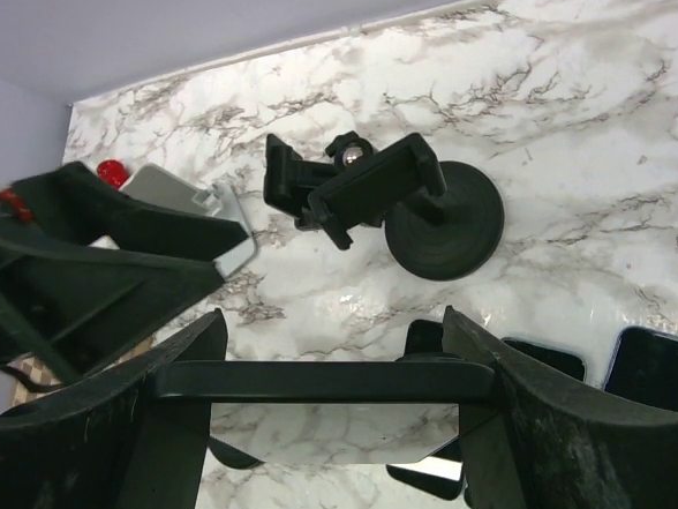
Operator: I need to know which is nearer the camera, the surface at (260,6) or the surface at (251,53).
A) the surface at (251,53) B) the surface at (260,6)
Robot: B) the surface at (260,6)
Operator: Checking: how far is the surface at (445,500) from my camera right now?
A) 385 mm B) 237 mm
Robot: A) 385 mm
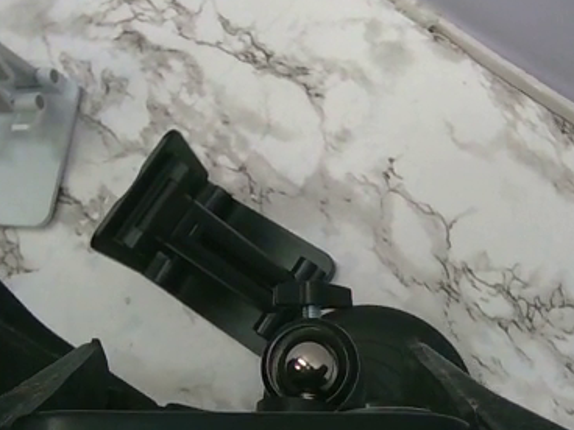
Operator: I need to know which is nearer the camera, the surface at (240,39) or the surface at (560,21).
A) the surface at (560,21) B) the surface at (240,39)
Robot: A) the surface at (560,21)
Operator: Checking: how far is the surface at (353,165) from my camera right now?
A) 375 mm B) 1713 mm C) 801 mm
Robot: A) 375 mm
